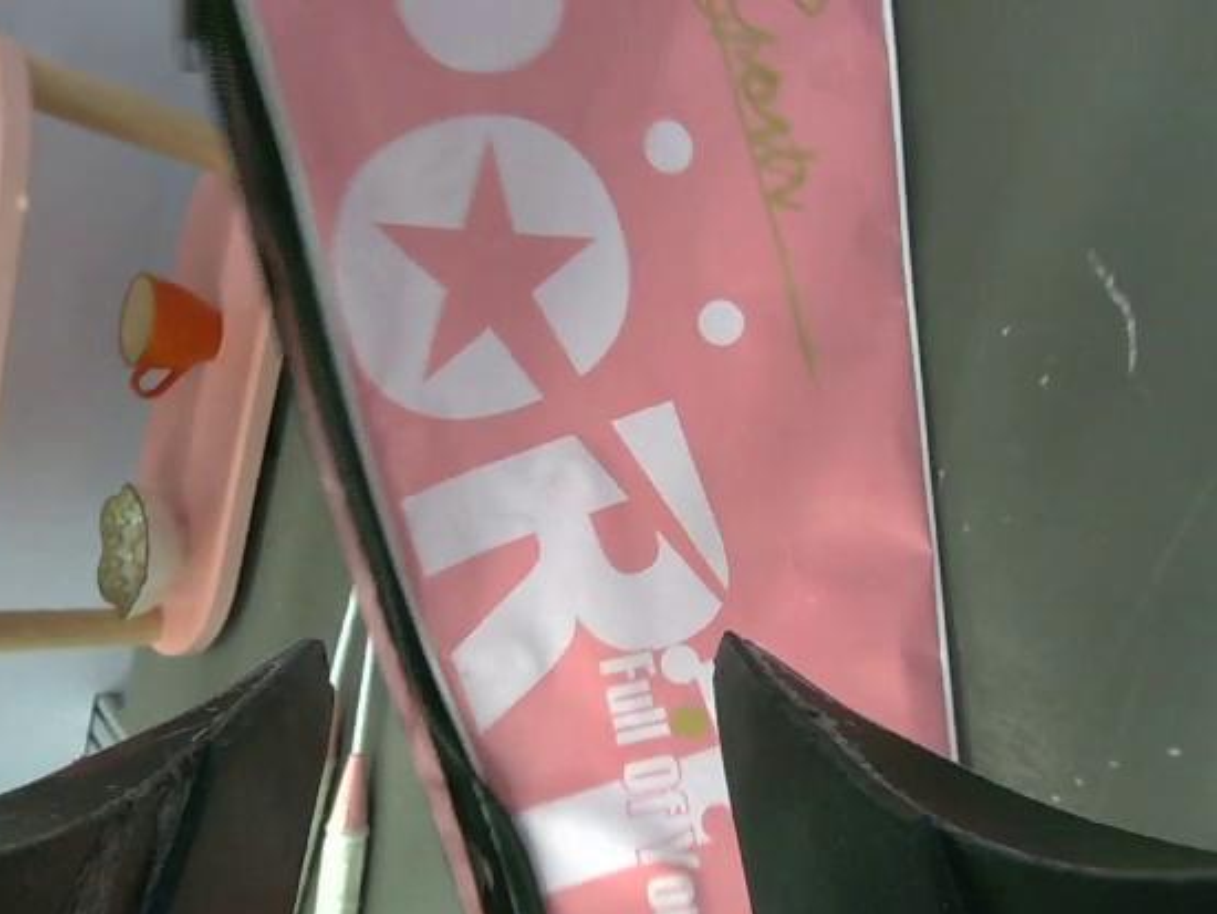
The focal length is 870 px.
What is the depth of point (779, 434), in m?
0.28
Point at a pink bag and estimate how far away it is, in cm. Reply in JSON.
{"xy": [594, 231], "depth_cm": 25.9}
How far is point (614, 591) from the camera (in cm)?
27.9
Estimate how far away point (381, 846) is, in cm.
51.3
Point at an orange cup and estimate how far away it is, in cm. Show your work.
Location: (171, 330)
Edges: (148, 396), (183, 289)
Span in the image = sqrt((183 - 148)**2 + (396 - 289)**2) = 113 px
Actual span ~ 8.1 cm
Distance = focal length * actual span / span in the image = 870 * 8.1 / 113 = 62.4 cm
